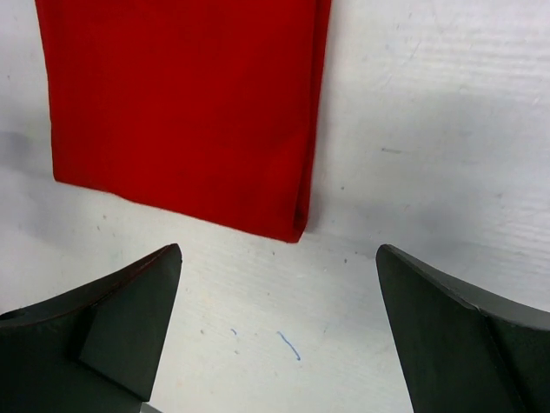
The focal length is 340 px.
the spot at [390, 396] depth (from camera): 20.6 cm
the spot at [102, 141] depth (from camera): 24.6 cm
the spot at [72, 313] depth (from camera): 7.6 cm
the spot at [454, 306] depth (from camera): 8.3 cm
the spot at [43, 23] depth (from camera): 24.6 cm
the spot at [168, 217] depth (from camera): 25.1 cm
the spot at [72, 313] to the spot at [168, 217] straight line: 17.9 cm
